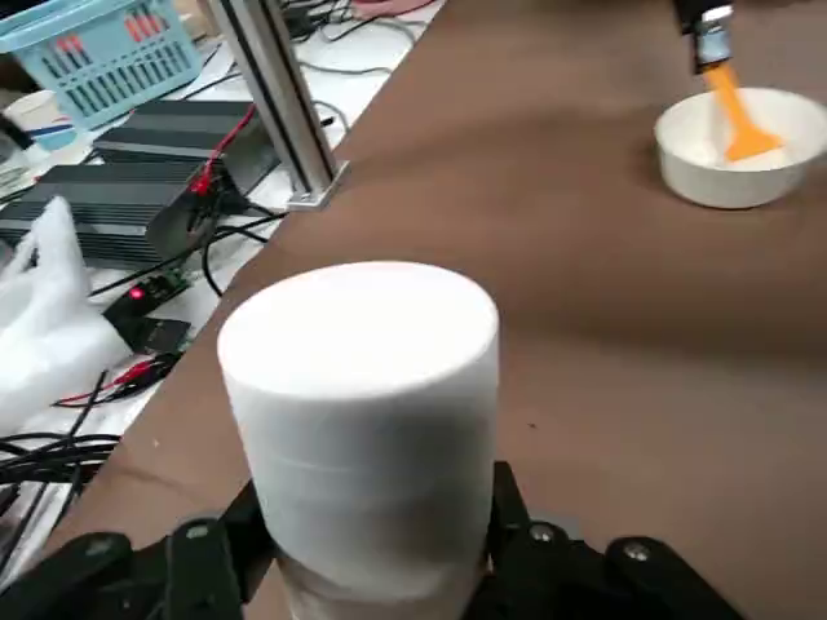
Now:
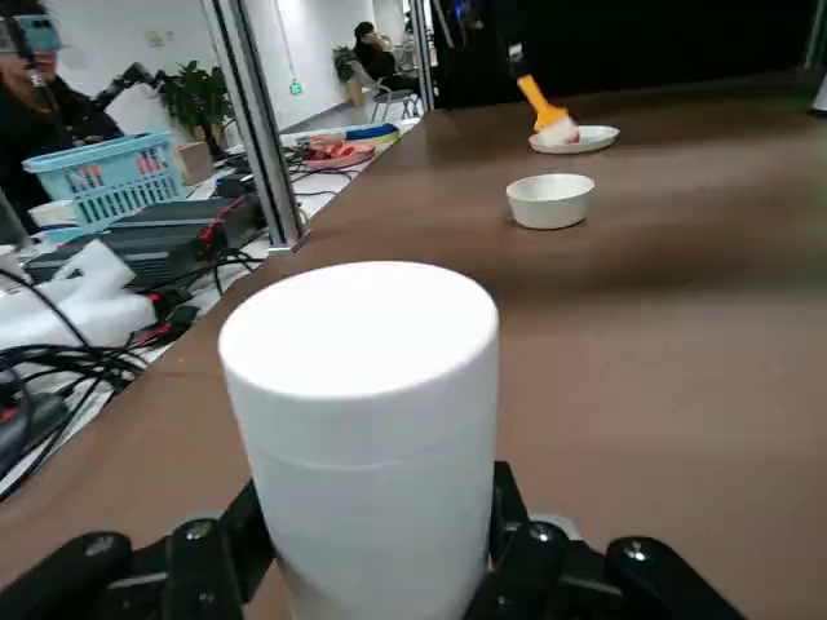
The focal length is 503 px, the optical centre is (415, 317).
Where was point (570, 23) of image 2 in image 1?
out of view
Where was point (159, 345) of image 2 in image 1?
[136, 393]
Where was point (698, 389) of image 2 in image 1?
out of view
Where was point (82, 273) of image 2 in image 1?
[38, 261]
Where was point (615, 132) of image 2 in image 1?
out of view
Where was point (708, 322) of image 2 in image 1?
out of view
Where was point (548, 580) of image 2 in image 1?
on the gripper
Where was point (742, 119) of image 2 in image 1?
out of view
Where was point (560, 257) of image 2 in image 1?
[742, 293]
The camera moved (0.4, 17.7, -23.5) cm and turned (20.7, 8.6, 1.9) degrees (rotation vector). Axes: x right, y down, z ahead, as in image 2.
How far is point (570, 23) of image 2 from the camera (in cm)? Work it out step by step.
Match in image 1: out of view, so can't triangulate
Estimated depth ≈ 151.2 cm
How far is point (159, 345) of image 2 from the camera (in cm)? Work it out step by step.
Match in image 1: (136, 393)
Lens distortion: small
With the camera's turn undone = (136, 393) rotated by (-20.7, -8.6, -1.9) degrees = (-19, 636)
Parallax in y = 636 − 345 = 291 px
Pixels from centre = 636 − 317 = 319 px
Depth = (focal length × move down − pixels from centre × move ahead) ÷ parallax = (503 × 17.7 − 319 × (-23.5)) ÷ 291 = (8903.1 − (-7496.5)) ÷ 291 = 16399.6 ÷ 291 = 56.4 cm
